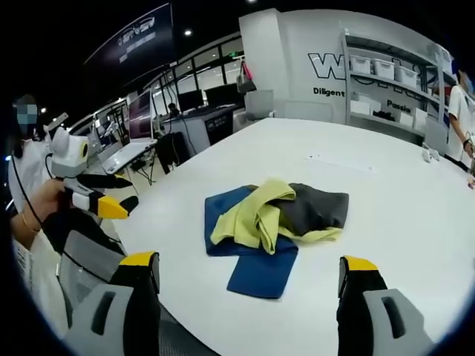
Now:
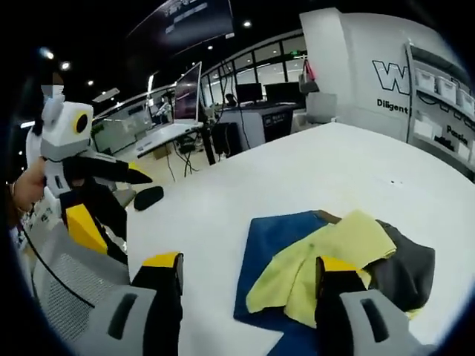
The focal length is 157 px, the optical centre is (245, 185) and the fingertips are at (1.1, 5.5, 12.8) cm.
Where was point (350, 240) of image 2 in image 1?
[262, 193]
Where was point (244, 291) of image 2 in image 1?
[209, 235]
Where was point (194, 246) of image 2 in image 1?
[170, 230]
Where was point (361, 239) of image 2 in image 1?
[268, 191]
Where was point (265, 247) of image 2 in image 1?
[216, 211]
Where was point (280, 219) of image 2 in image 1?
[223, 195]
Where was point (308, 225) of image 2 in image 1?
[242, 194]
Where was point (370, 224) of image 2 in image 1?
[278, 183]
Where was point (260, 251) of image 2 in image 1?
[214, 214]
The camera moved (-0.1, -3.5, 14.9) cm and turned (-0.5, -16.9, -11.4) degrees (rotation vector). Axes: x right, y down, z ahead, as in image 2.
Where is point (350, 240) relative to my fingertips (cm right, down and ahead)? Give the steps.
In image 1: (262, 193)
Lens distortion: too large to triangulate
Estimated depth: about 14.2 cm
Right of the camera: about 12.0 cm
Down from the camera: about 6.3 cm
Offset = (right, down, depth) - fingertips = (12.0, 6.3, 14.2) - (1.1, 5.5, 12.8) = (10.9, 0.8, 1.4) cm
Is that point where the fingertips would close? no
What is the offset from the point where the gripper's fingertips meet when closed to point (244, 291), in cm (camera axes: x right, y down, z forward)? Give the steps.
In image 1: (209, 235)
Lens distortion: too large to triangulate
Estimated depth: about 15.4 cm
Right of the camera: about -0.2 cm
Down from the camera: about 12.5 cm
Offset = (right, down, depth) - fingertips = (-0.2, 12.5, 15.4) - (1.1, 5.5, 12.8) = (-1.3, 7.0, 2.6) cm
Is that point where the fingertips would close? no
